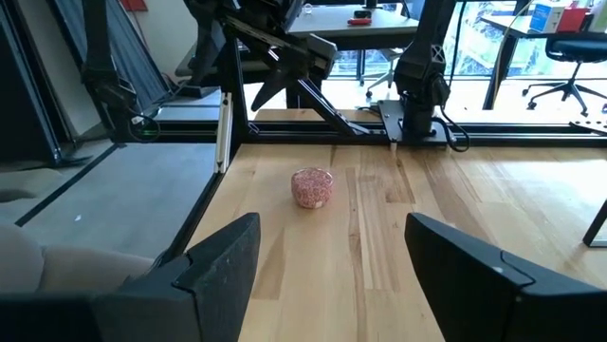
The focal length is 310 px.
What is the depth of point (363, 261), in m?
0.377
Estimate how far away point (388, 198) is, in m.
0.478
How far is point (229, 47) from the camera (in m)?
0.541
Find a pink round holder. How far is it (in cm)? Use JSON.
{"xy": [310, 180], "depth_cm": 45.4}
